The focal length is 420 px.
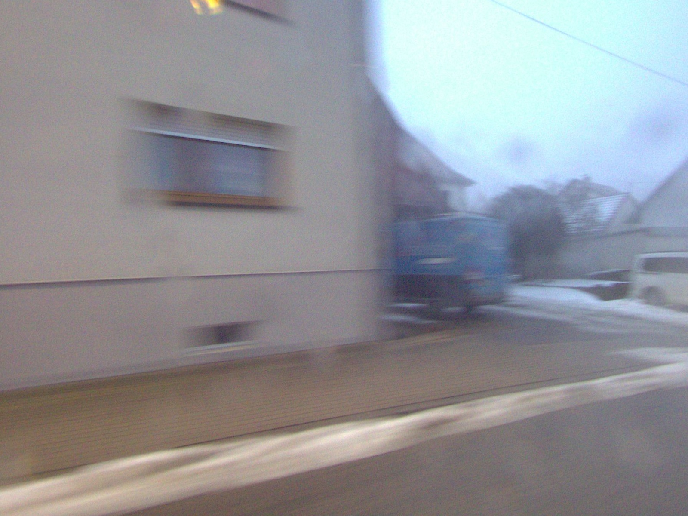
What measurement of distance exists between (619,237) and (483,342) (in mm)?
12813

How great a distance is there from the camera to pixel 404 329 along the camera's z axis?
8.66 m

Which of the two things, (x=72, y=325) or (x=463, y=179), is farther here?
(x=463, y=179)

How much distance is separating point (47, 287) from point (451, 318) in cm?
795

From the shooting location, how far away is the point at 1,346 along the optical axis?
4587mm

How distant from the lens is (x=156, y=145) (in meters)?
5.89

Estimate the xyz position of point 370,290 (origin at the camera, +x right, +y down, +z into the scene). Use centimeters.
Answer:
(45, 53, 703)

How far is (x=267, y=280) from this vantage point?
20.2 feet

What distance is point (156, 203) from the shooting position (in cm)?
555

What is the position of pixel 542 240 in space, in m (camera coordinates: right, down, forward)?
(8.50, -0.73, 17.61)

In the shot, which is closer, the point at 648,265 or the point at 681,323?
the point at 681,323

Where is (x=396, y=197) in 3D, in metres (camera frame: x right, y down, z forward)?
(2.03, -2.24, 16.20)

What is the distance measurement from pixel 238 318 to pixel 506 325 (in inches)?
229

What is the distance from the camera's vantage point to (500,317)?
395 inches

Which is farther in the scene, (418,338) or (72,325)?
(418,338)

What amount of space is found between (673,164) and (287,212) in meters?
25.7

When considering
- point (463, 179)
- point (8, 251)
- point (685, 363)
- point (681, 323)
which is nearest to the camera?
point (8, 251)

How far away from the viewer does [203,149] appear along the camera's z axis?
242 inches

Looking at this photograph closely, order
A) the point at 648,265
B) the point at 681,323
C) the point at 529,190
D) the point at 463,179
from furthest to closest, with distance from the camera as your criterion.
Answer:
the point at 463,179, the point at 529,190, the point at 648,265, the point at 681,323

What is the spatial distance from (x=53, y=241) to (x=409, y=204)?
1415 centimetres

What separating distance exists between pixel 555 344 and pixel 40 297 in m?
7.33

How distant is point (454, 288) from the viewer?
9262mm

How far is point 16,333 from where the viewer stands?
4673 millimetres
